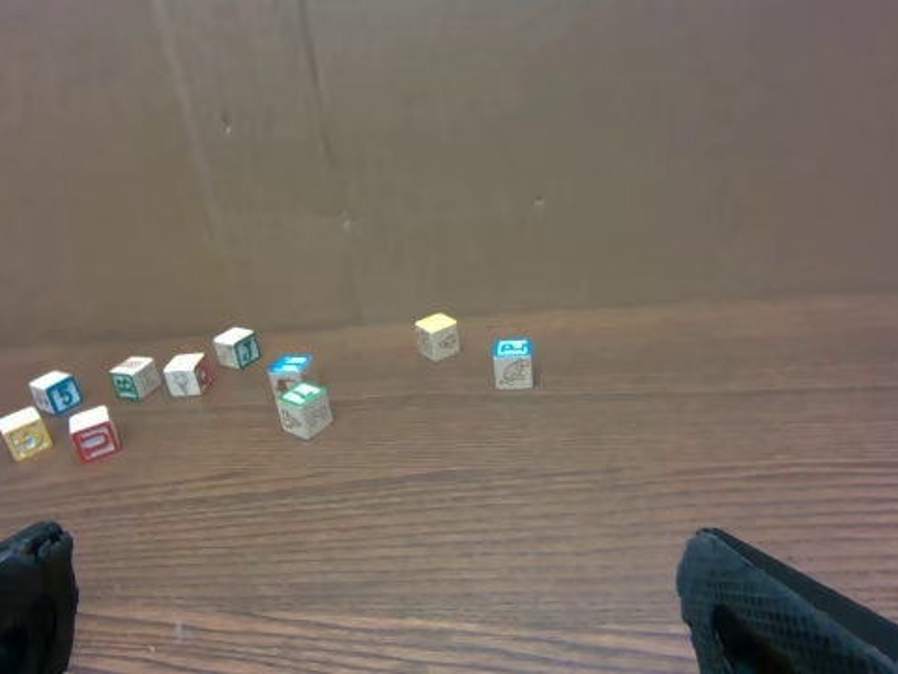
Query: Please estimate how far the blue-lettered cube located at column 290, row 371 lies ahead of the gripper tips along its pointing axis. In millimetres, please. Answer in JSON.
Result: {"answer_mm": 382}
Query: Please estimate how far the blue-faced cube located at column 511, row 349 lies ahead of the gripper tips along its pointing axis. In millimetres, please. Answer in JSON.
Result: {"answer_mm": 371}
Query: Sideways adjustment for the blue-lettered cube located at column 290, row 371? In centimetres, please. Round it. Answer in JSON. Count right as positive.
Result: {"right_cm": -9}
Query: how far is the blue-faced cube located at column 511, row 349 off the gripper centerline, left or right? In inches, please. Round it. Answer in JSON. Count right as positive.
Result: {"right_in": 4}
